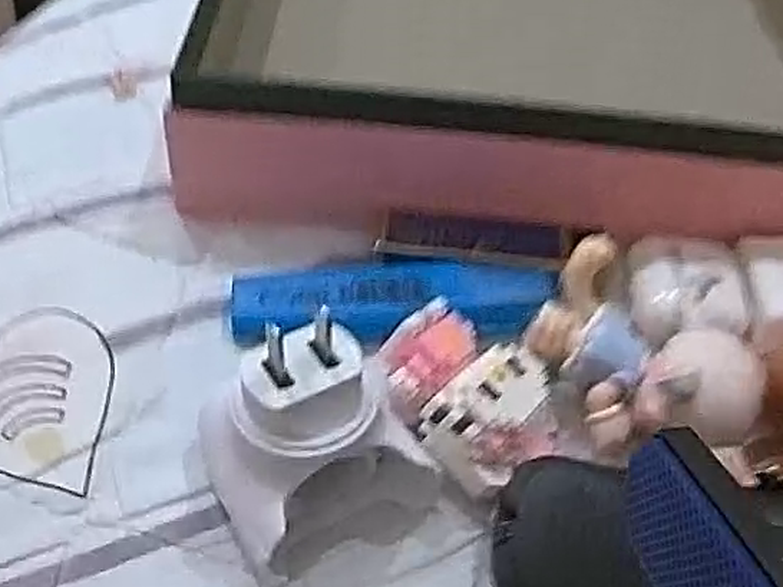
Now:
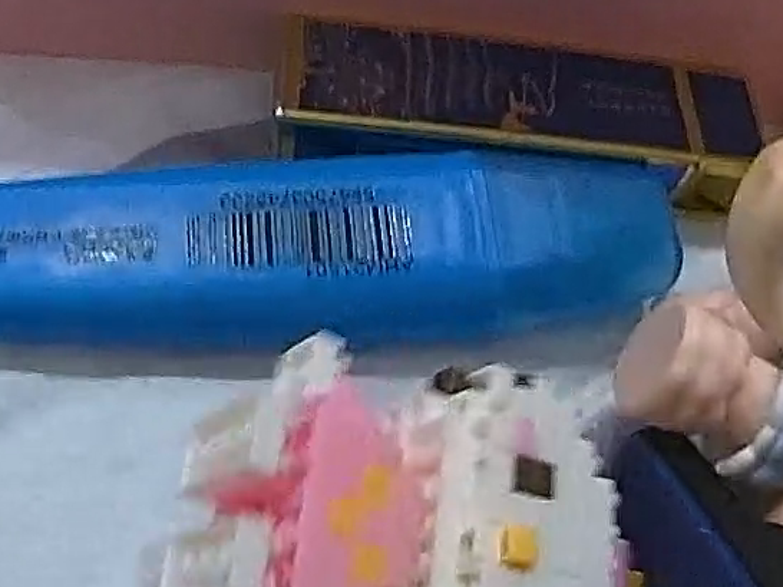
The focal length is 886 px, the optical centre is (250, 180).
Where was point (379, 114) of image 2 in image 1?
[422, 245]
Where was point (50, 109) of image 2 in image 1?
[272, 244]
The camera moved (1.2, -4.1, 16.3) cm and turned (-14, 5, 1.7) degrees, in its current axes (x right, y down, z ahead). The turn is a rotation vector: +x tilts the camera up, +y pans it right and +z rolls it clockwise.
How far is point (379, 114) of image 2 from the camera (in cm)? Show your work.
Same point in image 1: (422, 245)
Lens distortion: small
Corrected for the turn = (422, 245) rotated by (14, -5, -1.7) degrees = (343, 23)
Shift in y = 23 - 114 = -91 px
Pixels from centre = 23 - 180 = -157 px
Depth = (focal length * move down - pixels from centre * move ahead) / shift = (886 * (-4.1) - (-157) * 16.3) / (-91) = (-3632.6 - (-2559.1)) / (-91) = -1073.5 / (-91) = 11.8 cm
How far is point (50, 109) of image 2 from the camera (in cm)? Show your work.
Same point in image 1: (272, 244)
Lens distortion: small
Corrected for the turn = (272, 244) rotated by (14, -5, -1.7) degrees = (193, 26)
Shift in x = 193 - 50 = 143 px
Pixels from centre = 193 - 250 = -57 px
Depth = (focal length * move right - pixels from centre * move ahead) / shift = (886 * 1.2 - (-57) * 16.3) / 143 = (1063.2 - (-929.1)) / 143 = 1992.3 / 143 = 13.9 cm
